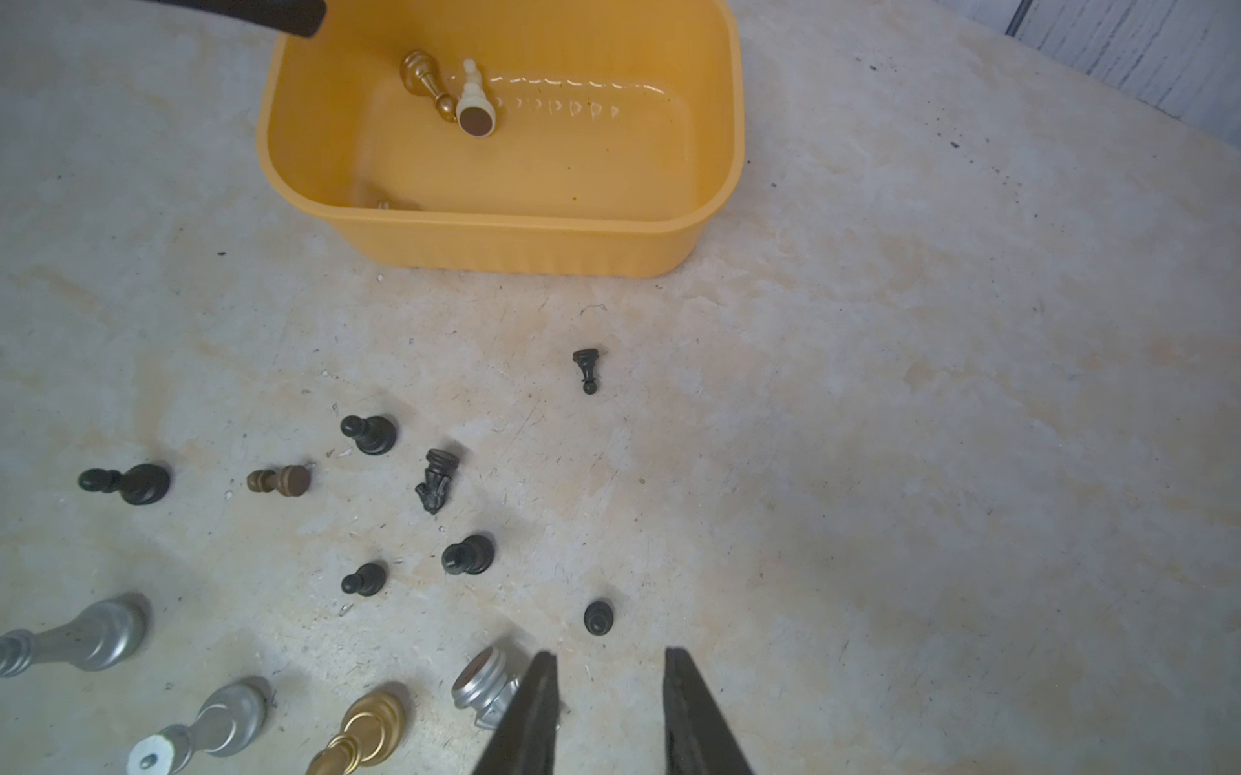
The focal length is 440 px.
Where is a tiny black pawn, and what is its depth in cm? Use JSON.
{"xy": [467, 558], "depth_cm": 20.6}
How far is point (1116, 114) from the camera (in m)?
0.315
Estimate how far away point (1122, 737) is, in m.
0.227
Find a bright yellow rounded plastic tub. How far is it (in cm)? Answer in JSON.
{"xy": [601, 175], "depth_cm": 28.7}
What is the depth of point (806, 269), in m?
0.279
